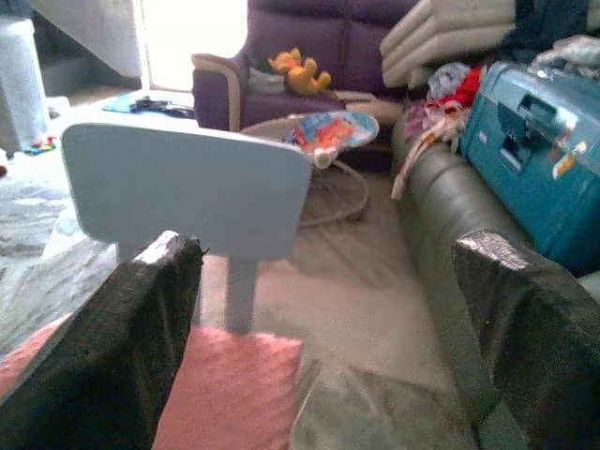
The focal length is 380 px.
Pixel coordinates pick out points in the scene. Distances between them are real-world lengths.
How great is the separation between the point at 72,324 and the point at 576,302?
8.6 cm

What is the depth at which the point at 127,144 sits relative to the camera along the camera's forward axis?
0.529m

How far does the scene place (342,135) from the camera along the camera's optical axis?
1528 millimetres

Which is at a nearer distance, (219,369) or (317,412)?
(219,369)

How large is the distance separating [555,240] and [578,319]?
0.704 metres

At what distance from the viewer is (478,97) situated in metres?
1.022

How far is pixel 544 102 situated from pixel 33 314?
131.0 cm

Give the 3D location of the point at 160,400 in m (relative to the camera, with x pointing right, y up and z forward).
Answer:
(-0.029, -0.037, 0.078)

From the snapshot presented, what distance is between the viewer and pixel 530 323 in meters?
0.071

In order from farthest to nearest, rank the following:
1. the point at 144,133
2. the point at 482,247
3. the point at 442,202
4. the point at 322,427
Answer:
the point at 442,202, the point at 322,427, the point at 144,133, the point at 482,247

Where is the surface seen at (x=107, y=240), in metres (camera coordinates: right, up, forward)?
(-0.294, -0.029, 0.582)

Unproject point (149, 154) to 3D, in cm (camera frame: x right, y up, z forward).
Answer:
(-21.0, 9.4, 53.2)

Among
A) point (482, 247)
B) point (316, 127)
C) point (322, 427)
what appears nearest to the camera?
point (482, 247)

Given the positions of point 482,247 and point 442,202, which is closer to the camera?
point 482,247

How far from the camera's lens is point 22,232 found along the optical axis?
4.271 ft

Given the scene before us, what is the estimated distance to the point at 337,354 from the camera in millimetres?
1002

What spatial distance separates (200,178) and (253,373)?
0.283m

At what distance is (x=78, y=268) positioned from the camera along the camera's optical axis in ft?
3.864

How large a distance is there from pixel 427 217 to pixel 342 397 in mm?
516

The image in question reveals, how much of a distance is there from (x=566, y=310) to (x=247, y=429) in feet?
1.582

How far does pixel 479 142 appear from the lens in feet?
3.250

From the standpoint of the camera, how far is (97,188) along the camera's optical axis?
551mm

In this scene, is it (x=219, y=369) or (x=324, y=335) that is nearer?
(x=219, y=369)
